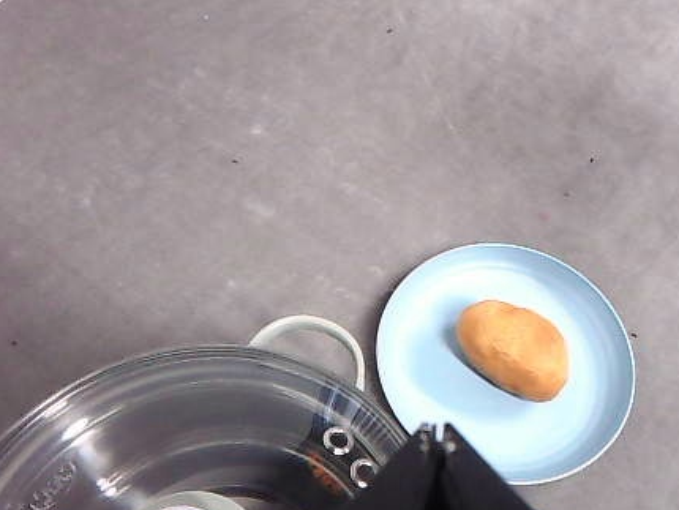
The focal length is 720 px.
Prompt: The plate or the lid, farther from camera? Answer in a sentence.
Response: The plate is the farther one.

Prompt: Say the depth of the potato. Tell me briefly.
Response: Looks like 0.511 m.

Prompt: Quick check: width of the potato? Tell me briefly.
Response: Roughly 0.062 m.

